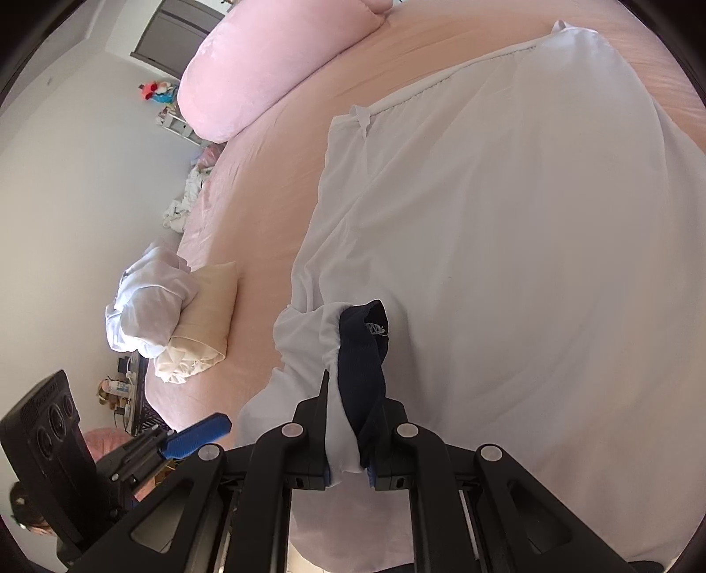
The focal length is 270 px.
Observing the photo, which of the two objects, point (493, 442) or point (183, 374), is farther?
point (183, 374)

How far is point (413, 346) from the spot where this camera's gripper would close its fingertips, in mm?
36

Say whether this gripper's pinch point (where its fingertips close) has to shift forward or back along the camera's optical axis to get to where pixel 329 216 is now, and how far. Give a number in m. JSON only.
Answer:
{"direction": "forward", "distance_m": 0.105}

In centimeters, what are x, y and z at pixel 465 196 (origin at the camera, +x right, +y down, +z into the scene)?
(6.9, -6.8, 14.8)

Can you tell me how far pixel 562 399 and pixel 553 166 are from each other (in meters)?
0.127

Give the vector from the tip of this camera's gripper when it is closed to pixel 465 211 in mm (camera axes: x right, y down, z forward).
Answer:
(65, -93, 16)

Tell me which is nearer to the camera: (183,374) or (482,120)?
(482,120)

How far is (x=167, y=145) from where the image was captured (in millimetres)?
1600

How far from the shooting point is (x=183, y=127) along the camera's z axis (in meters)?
1.650

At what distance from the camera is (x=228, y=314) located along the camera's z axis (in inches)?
11.67

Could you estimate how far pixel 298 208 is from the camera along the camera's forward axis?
291 mm

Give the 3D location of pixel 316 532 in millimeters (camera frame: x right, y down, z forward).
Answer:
(-22, 134, 119)

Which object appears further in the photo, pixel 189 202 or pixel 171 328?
pixel 189 202

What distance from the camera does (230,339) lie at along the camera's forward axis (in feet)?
0.968

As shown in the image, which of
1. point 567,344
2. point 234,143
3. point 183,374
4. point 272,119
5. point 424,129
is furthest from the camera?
point 234,143

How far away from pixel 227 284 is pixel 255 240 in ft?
0.246

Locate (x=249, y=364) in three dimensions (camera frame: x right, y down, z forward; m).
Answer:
(-0.102, 0.057, 0.250)

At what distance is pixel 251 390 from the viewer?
0.236 meters

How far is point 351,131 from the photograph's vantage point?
10.60 inches

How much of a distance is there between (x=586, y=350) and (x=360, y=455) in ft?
0.323

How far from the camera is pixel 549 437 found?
80 mm

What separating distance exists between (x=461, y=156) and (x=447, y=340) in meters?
0.128

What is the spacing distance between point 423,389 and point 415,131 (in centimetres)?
20.6

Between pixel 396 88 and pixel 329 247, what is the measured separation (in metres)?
0.243

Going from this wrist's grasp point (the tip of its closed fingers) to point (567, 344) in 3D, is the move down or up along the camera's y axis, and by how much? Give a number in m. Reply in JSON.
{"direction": "up", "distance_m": 0.021}

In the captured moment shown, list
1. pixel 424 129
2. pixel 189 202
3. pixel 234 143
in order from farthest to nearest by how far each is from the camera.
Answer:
pixel 189 202
pixel 234 143
pixel 424 129

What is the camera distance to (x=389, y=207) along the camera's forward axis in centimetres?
18.7
